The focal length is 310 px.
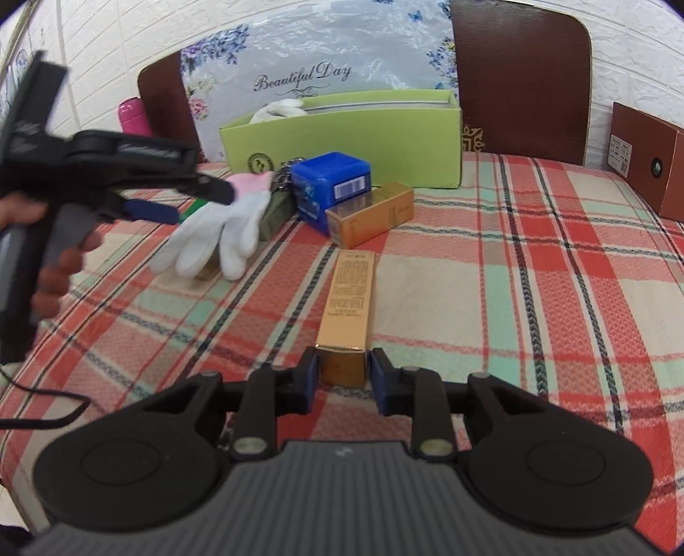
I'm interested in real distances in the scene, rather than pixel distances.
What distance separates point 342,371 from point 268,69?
1.622 ft

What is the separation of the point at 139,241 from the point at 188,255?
0.17 m

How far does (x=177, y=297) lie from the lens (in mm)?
237

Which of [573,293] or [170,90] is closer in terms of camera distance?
[573,293]

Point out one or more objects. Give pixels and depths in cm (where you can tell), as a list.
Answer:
- long gold box (349,308): 14.7 cm
- glove (222,231): 25.9 cm
- brown box (646,158)

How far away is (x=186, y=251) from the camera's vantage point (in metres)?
0.24

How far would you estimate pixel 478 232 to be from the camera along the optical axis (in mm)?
258

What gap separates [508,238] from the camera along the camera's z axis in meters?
0.25

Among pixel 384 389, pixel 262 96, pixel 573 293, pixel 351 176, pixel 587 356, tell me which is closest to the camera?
pixel 384 389

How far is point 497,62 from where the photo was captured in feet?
1.08

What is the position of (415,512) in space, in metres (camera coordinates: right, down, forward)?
(0.011, 0.037, 0.039)

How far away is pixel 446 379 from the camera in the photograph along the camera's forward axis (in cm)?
15.6

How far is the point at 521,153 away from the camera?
398mm

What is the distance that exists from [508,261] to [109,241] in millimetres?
477

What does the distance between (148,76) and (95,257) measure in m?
0.45

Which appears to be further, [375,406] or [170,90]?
[170,90]

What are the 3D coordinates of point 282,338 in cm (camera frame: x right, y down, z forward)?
(-3.7, 3.8, 19.3)

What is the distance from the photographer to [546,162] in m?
0.35
